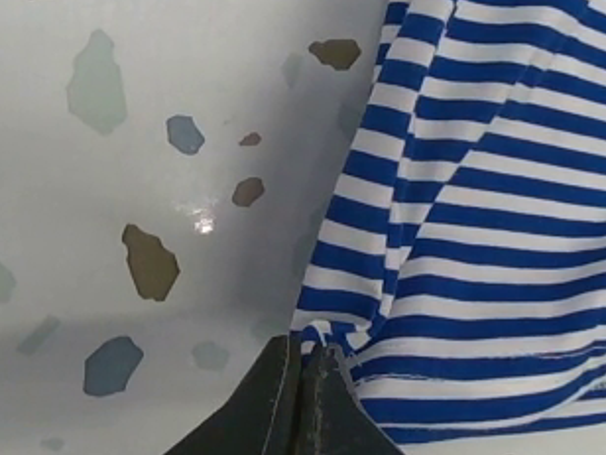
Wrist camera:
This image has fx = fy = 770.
1. Depth of the spot at pixel (256, 223) from the viewer?
188 mm
2. Quick one: depth of the spot at pixel (219, 134)?
179 mm
3. The spot at pixel (191, 138) is how far from the camera?
177 mm
4. Under 300 mm from the camera, the spot at pixel (441, 58)?
yes
5. Tell me the distance from the viewpoint to the spot at pixel (345, 314).
178 mm
6. Any idea how far the spot at pixel (345, 314) is from the spot at pixel (355, 213)?
23 mm
7. Checking: how far is the spot at pixel (463, 259) from my camera right now?
208 mm
